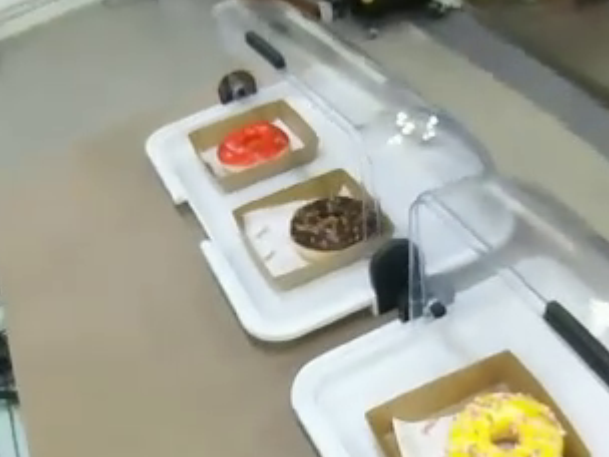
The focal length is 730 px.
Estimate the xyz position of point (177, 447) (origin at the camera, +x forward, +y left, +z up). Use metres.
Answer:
(0.625, 0.114, -0.197)

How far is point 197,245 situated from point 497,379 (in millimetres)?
387

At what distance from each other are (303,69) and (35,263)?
413 millimetres

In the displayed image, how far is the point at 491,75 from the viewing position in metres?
2.82

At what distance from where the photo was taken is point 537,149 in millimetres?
2396

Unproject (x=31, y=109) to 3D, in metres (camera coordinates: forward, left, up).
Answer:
(3.335, 1.306, 0.611)

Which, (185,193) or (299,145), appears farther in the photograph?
(299,145)

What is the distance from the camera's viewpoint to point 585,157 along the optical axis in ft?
7.65

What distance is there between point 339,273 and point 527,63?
240.1cm

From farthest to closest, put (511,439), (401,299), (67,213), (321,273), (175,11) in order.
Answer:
(175,11)
(67,213)
(321,273)
(401,299)
(511,439)

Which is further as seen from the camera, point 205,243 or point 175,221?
point 175,221

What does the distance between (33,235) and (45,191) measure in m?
0.10

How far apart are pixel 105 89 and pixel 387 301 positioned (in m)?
2.91

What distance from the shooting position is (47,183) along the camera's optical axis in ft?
3.30

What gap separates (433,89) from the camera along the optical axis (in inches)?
110.10

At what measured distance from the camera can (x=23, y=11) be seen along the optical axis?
422.2cm

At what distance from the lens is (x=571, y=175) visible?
2271mm

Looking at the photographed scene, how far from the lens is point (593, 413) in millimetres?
578

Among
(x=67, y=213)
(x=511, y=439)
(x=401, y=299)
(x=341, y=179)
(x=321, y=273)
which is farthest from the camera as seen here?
(x=67, y=213)

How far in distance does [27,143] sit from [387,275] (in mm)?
2741

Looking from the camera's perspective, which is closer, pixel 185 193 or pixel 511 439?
pixel 511 439

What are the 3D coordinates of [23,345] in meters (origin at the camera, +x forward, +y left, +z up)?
(0.758, 0.313, -0.125)

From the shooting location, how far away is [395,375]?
2.100ft
